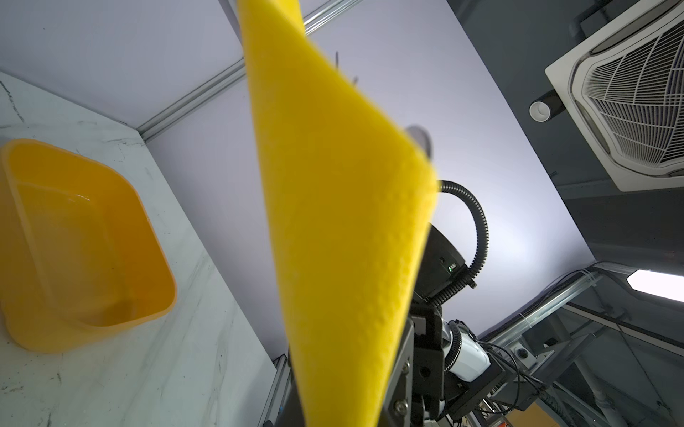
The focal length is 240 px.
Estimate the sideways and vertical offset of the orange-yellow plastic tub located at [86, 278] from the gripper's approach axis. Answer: Left: 33.5 cm; down: 13.6 cm.
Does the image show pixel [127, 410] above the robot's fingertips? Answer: No.
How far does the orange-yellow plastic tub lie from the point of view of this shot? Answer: 32.7 cm.
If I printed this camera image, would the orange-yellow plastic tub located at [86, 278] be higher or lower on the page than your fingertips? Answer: Higher.
